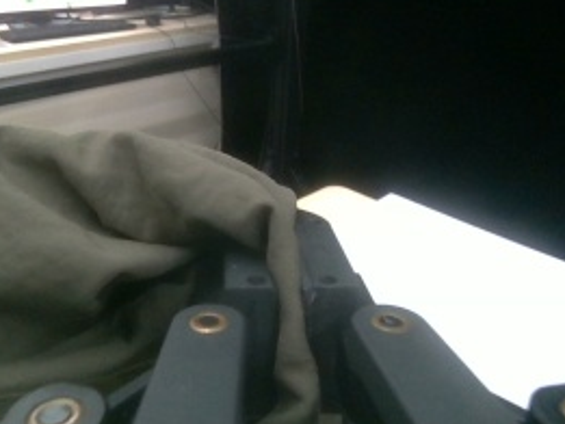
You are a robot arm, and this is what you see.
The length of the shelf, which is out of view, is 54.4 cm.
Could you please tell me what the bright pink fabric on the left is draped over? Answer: The fabric on the left is not bright pink but a dull olive or grey-green, and part of it hangs between the gripper's jaws.
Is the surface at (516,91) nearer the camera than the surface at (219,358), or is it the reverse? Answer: surface at (219,358)
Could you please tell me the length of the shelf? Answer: It is 54.4 cm.
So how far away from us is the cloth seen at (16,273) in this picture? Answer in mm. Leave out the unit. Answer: 84
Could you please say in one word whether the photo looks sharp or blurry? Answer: Blurry
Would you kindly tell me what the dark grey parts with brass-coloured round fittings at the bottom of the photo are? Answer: They are parts of the robot's gripper.
